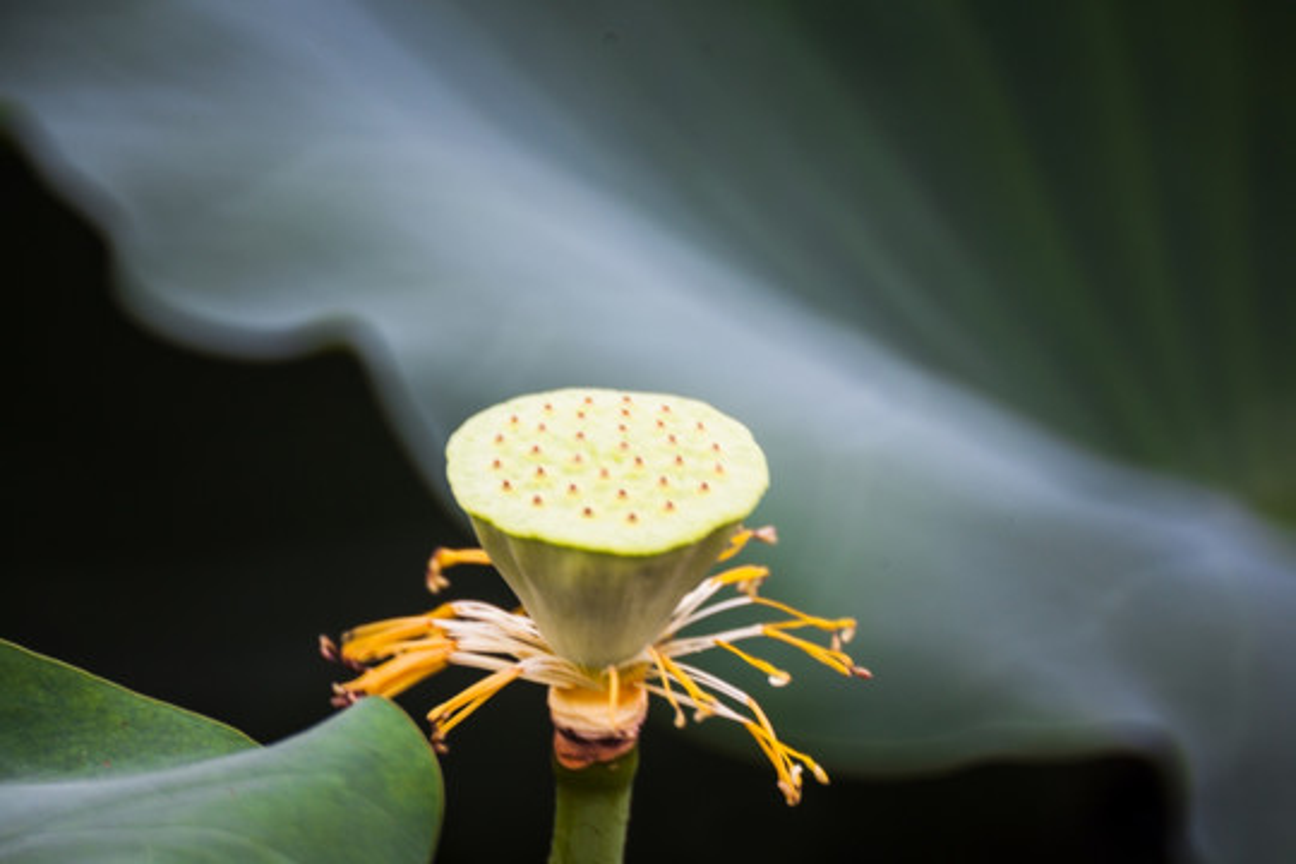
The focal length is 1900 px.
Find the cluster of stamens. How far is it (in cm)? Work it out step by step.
Pixel: (615, 682)
Endpoints: (322, 649), (865, 673)
Size in the image = √((865 - 322)² + (673 - 649)²) = 544 px
True size ≈ 9.1 cm
Depth = focal length · true size / size in the image = 1900 · 9.1 / 544 = 31.8 cm
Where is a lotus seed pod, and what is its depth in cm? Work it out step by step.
Pixel: (603, 507)
Endpoints: (464, 510), (759, 500)
Size in the image = √((759 - 464)² + (510 - 500)²) = 295 px
True size ≈ 4.4 cm
Depth = focal length · true size / size in the image = 1900 · 4.4 / 295 = 28.3 cm
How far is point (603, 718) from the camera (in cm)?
29.5
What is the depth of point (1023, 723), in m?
0.411
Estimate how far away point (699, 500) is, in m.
0.281
